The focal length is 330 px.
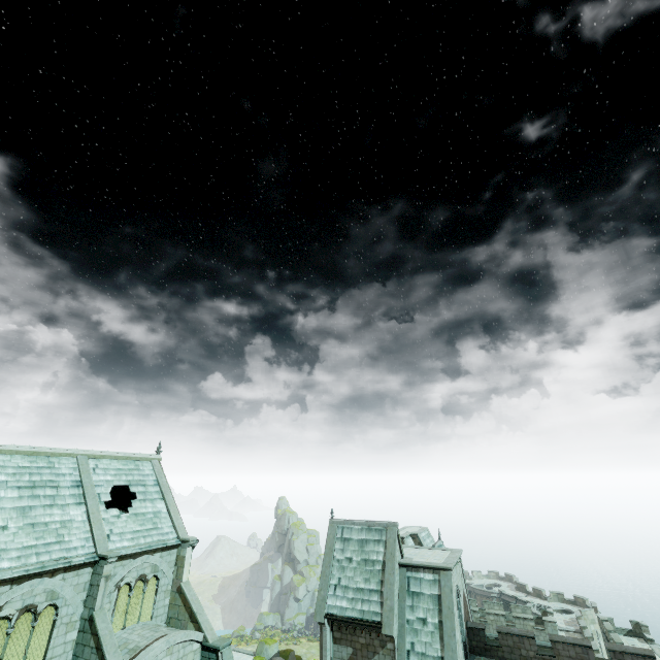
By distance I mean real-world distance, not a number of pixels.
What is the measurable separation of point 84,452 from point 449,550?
29241 millimetres

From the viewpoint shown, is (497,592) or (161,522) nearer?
(161,522)

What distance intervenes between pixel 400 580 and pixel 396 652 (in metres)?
3.70

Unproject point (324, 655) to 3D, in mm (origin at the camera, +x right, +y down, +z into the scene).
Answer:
(-369, 21182, 21484)

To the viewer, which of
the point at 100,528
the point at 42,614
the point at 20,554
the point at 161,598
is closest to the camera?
the point at 20,554

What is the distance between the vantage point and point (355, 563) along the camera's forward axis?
78.1 feet

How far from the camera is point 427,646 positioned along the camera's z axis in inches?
797

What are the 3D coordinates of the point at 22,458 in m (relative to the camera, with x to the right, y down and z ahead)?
(-18.87, 7.87, 20.23)

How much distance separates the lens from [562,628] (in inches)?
1891

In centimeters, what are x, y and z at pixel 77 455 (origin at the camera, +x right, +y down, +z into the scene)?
(-1759, 874, 2302)

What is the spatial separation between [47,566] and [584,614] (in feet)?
230

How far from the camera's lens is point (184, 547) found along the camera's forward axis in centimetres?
2327

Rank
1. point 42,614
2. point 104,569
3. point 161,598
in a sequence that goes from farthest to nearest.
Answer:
1. point 42,614
2. point 161,598
3. point 104,569

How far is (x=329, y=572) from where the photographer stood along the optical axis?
2388cm

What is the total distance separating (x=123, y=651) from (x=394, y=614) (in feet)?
51.1

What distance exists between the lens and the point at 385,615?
2081 centimetres

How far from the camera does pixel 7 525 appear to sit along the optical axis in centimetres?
1711

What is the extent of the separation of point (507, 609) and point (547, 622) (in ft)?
115

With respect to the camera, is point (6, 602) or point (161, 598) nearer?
point (6, 602)

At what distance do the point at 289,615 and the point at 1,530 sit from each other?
77.0 metres

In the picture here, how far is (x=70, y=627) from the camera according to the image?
56.9 ft

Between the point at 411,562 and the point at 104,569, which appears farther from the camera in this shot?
the point at 411,562

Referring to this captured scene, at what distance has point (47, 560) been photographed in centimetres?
1706
